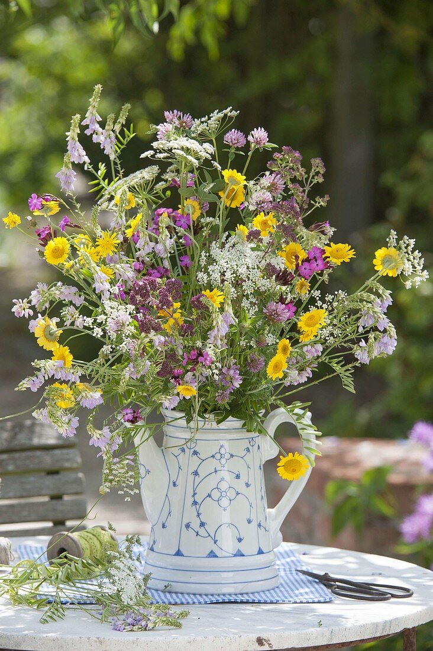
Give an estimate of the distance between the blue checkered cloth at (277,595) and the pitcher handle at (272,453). Best guess: 19 cm.
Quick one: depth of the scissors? 181 cm from the camera.
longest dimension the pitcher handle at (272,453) 18 cm, roughly.
